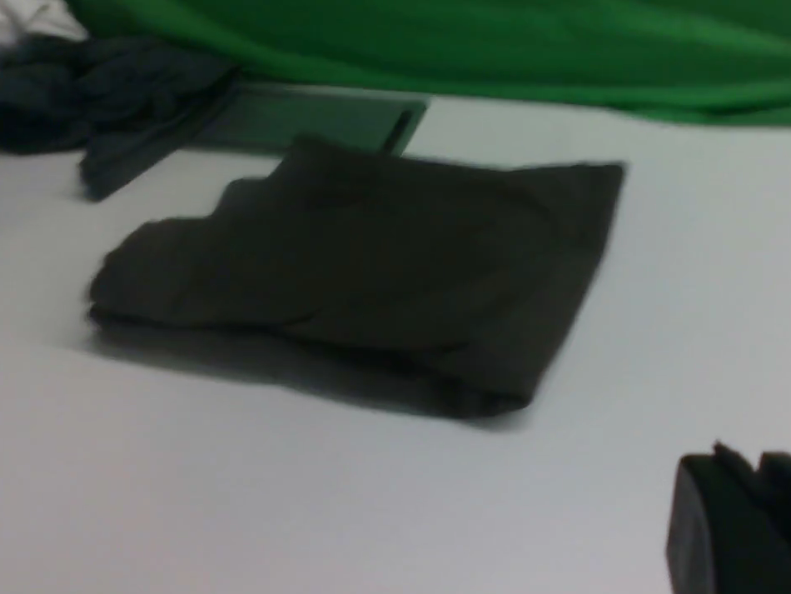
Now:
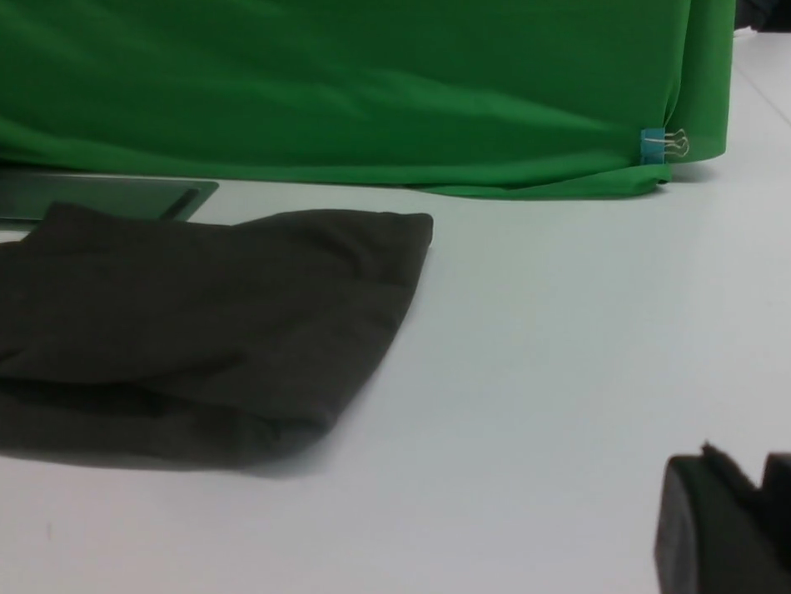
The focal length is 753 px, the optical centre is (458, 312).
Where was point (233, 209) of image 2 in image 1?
[445, 137]
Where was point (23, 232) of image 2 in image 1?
[274, 160]
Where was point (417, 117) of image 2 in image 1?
[619, 42]
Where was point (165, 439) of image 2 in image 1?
[409, 388]
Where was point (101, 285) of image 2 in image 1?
[351, 244]
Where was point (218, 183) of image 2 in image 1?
[430, 102]
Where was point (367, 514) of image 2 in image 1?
[563, 474]
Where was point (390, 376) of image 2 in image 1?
[582, 341]
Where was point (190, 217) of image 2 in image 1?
[407, 144]
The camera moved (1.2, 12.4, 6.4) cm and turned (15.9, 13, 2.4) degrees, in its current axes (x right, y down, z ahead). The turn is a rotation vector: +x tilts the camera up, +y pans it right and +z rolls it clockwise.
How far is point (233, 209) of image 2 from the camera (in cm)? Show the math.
In image 1: (445, 137)
Lens distortion: small
Corrected for the turn = (445, 137) rotated by (-15.9, -13, -2.4) degrees = (269, 352)
Disparity in y = 352 - 209 = 143 px
Pixels from centre = 352 - 312 = 40 px
Depth = (focal length × move down - pixels from centre × move ahead) / disparity = (753 × 12.4 - 40 × 6.4) / 143 = (9337.2 - 256) / 143 = 9081.2 / 143 = 63.5 cm
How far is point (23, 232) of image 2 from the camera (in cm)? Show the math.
In image 1: (274, 160)
Lens distortion: small
Corrected for the turn = (274, 160) rotated by (-15.9, -13, -2.4) degrees = (80, 380)
Disparity in y = 380 - 232 = 148 px
Pixels from centre = 380 - 312 = 68 px
Depth = (focal length × move down - pixels from centre × move ahead) / disparity = (753 × 12.4 - 68 × 6.4) / 148 = (9337.2 - 435.2) / 148 = 8902 / 148 = 60.1 cm
